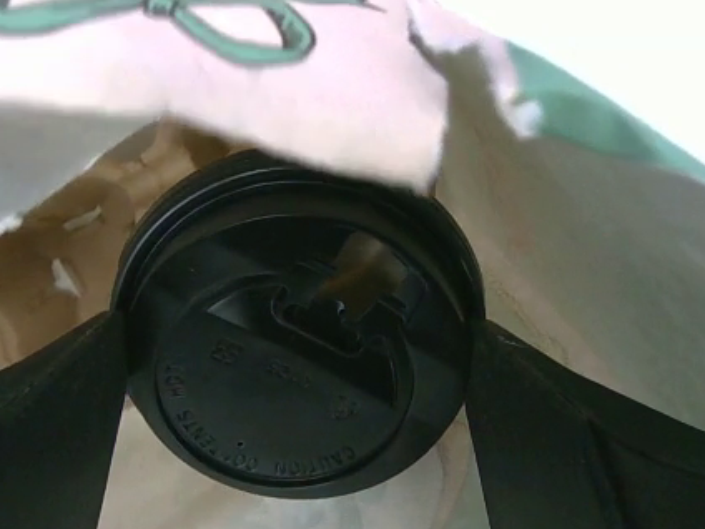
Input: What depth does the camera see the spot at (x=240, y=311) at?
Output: About 14.0 cm.
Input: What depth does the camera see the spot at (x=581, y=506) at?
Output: About 8.7 cm.
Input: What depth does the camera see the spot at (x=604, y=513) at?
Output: About 8.1 cm.
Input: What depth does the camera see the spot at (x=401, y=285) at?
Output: About 13.8 cm.
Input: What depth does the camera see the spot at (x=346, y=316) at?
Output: About 14.1 cm.
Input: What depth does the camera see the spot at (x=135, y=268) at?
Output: About 13.9 cm.
